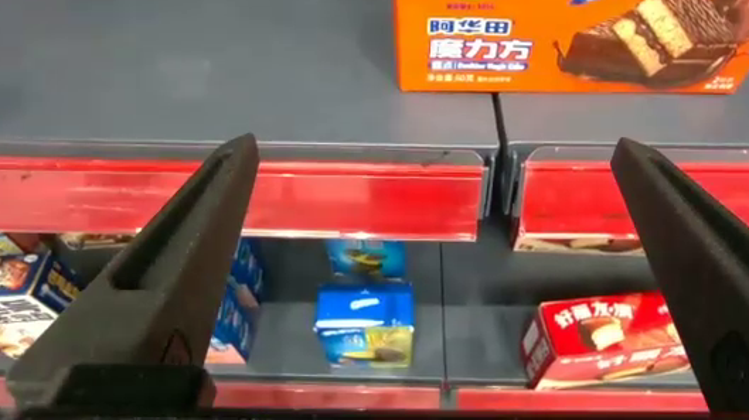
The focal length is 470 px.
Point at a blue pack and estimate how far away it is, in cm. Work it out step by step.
Pixel: (366, 313)
Endpoints: (315, 325), (412, 325)
Size in the image = 412 - 315 = 97 px
True size ≈ 9.9 cm
Depth = focal length × true size / size in the image = 470 × 9.9 / 97 = 48.0 cm
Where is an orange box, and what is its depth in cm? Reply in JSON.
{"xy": [557, 2], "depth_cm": 20.2}
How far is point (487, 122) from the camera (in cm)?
23.1
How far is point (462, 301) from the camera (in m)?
0.603
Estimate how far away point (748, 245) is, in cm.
8.5
